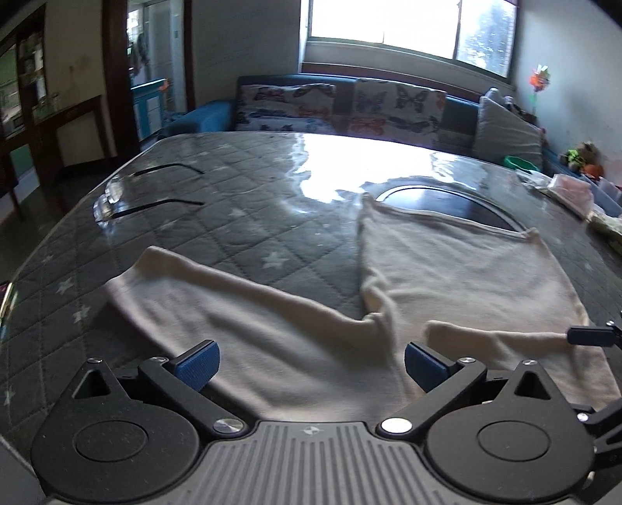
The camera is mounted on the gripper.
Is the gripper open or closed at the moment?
The gripper is open, with a clear gap between its blue pads.
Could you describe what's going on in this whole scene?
A gripper with dark jaws and blue pads is positioned over a table with a glossy grey quilted-look cover, where a cream piece of clothing is spread out. A pair of glasses and a round dark inset are also on the table. Behind it are a blue sofa with patterned cushions, a bright window and a doorway to another room.
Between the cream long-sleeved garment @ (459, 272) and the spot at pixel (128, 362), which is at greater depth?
the cream long-sleeved garment @ (459, 272)
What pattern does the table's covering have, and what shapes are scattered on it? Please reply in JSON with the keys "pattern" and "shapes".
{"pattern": "quilted diamond", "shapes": "stars"}
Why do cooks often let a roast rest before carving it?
Resting lets the juices settle back into the meat, so less runs out when it's sliced.
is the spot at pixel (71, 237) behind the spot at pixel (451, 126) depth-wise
no
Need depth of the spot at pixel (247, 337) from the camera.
8.0 in
